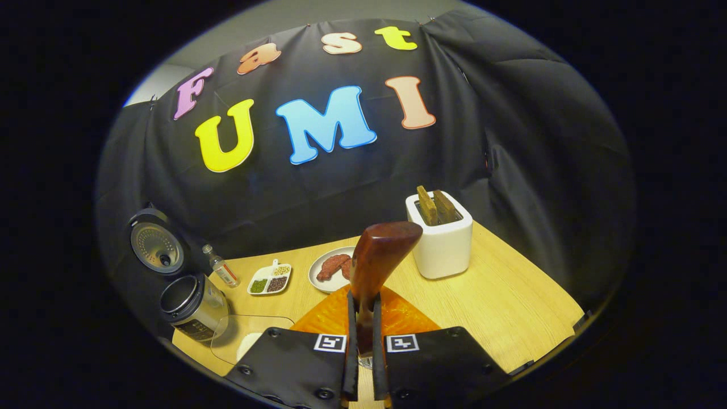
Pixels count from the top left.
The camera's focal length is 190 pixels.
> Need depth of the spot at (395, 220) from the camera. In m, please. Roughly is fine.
0.76 m
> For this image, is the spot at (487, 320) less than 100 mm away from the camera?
nope
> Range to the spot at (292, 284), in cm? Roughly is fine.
48 cm
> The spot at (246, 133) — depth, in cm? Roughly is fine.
57 cm
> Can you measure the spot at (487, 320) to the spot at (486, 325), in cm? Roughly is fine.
1 cm
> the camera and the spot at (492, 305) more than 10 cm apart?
yep
